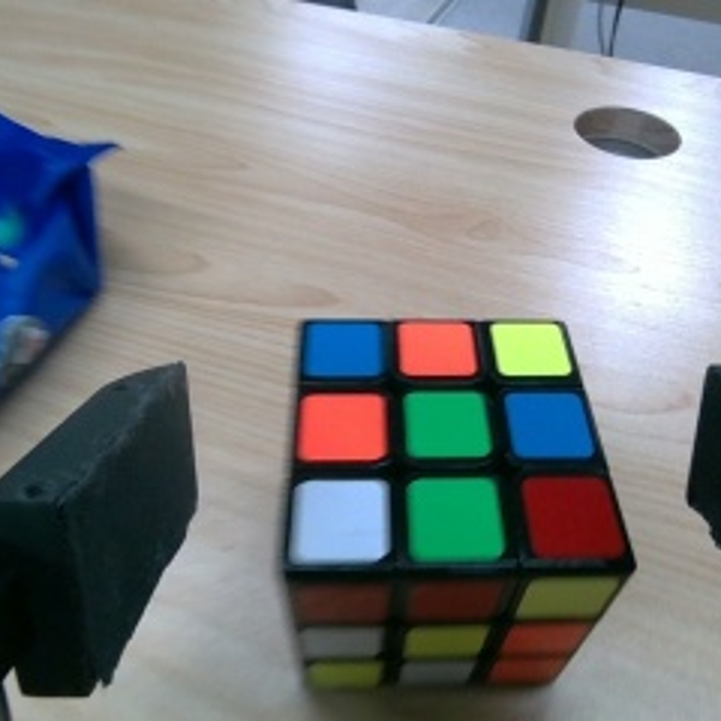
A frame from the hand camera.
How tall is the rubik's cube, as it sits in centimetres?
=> 6 cm
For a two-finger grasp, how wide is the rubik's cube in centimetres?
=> 5 cm
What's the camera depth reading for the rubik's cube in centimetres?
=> 11 cm
